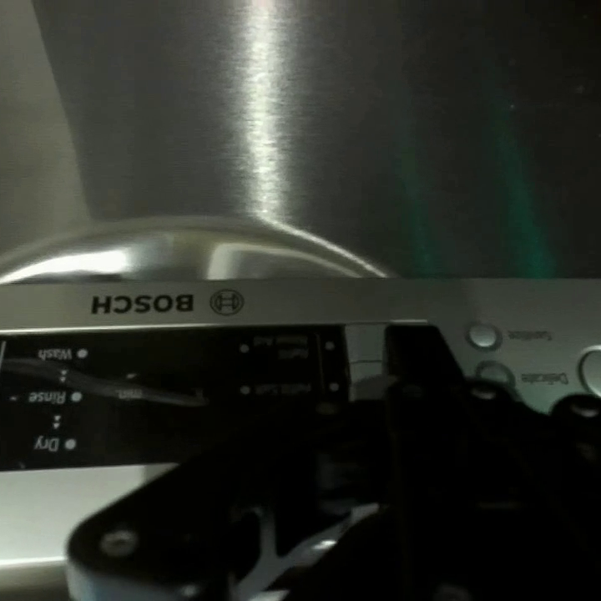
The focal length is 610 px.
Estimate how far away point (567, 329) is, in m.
0.216
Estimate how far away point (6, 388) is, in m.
0.189
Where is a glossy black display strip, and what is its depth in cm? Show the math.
Pixel: (163, 389)
Endpoints: (142, 330), (149, 462)
Apparent span = √((149 − 142)² + (462 − 330)²) = 132 px
Actual span ≈ 4.4 cm
Depth = focal length × actual span ÷ apparent span = 610 × 4.4 ÷ 132 = 20.3 cm
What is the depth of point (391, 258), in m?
0.256
